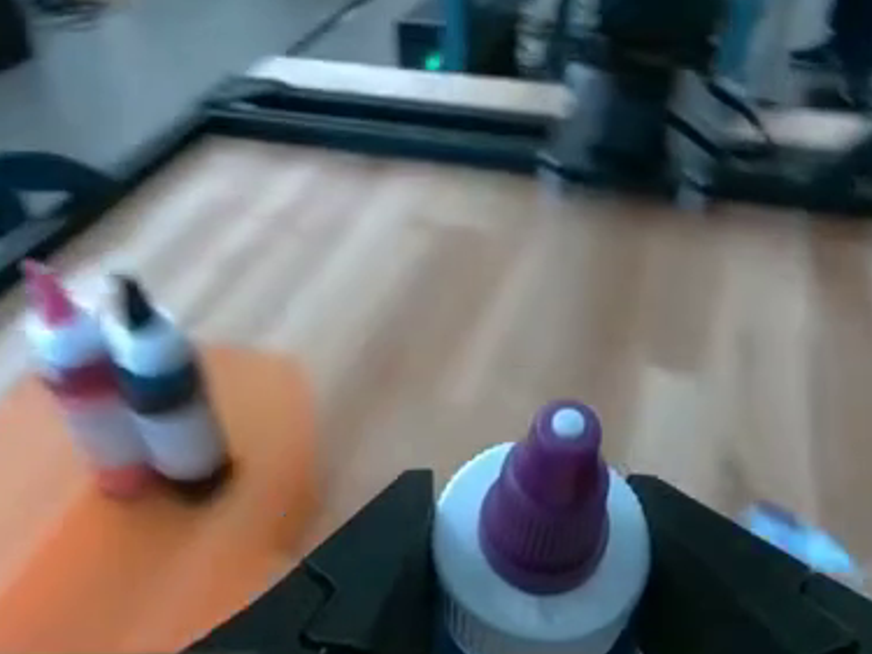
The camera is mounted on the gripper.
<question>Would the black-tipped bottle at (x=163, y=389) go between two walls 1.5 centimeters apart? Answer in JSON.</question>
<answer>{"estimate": false}</answer>
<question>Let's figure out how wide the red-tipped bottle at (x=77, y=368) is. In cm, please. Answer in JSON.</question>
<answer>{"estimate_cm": 2.7}</answer>
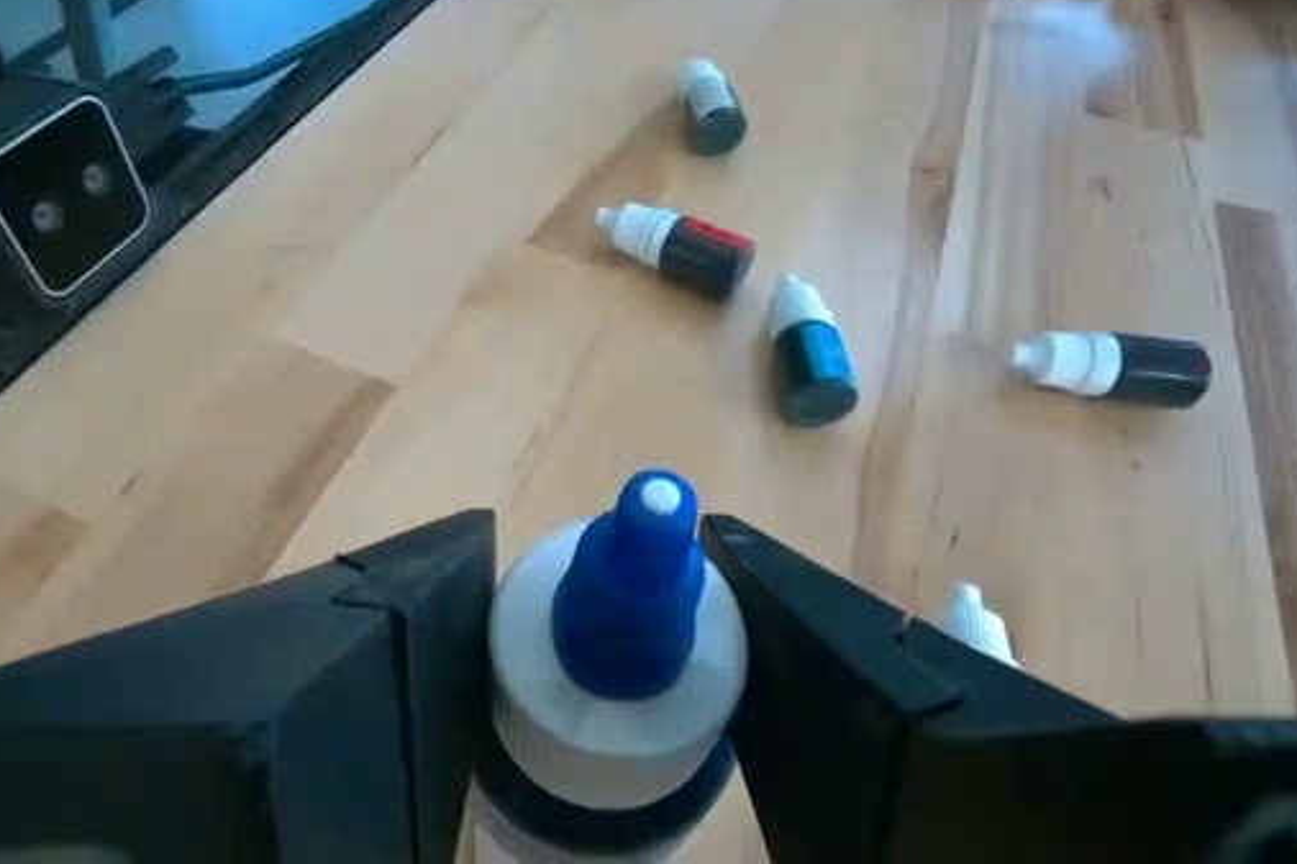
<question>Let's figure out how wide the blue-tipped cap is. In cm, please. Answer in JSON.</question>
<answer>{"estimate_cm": 1.2}</answer>
